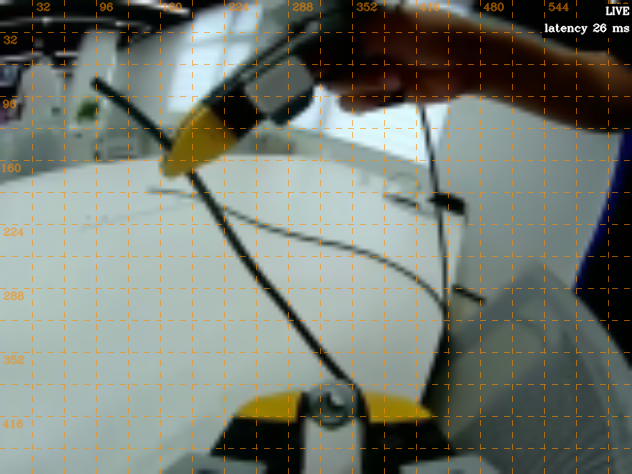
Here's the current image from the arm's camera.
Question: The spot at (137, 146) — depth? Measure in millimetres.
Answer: 2911 mm.

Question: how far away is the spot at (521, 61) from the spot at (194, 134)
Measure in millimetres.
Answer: 212 mm.

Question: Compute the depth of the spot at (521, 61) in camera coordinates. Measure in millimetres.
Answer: 127 mm.

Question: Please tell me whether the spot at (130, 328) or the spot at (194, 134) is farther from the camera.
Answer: The spot at (130, 328).

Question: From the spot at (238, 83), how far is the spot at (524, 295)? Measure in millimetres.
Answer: 365 mm.

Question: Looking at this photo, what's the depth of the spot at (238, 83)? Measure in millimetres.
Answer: 129 mm.

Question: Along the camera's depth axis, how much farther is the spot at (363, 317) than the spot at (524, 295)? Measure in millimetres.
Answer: 88 mm.

